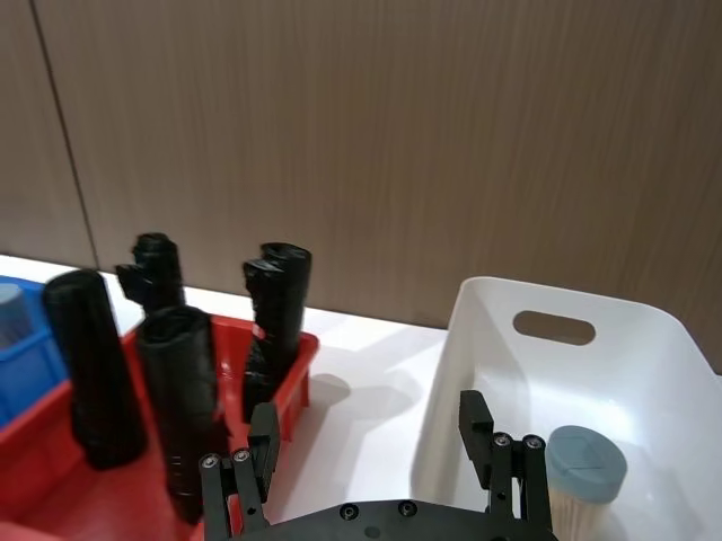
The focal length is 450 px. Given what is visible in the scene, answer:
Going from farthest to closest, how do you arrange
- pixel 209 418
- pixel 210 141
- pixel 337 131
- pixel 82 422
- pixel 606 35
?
pixel 210 141
pixel 337 131
pixel 606 35
pixel 82 422
pixel 209 418

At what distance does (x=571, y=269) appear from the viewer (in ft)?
1.665

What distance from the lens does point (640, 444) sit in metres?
0.401

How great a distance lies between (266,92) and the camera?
1.671ft

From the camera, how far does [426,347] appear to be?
54.2 cm

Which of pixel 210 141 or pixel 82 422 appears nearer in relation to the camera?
pixel 82 422

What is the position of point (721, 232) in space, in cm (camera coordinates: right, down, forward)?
(37.3, -4.0, 45.3)

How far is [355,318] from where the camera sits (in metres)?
0.602

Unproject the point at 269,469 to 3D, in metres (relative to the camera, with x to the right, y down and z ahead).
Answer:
(-0.029, 0.064, 0.143)

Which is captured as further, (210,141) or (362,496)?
(210,141)

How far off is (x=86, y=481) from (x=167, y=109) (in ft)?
1.377

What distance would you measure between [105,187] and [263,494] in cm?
61.4

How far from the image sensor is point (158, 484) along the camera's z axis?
0.353m

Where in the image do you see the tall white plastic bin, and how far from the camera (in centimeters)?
(495, 338), 47.4 centimeters

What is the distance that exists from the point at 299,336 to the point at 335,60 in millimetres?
298

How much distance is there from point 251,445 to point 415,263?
427 mm

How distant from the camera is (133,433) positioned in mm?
362

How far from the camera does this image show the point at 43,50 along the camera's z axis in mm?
554
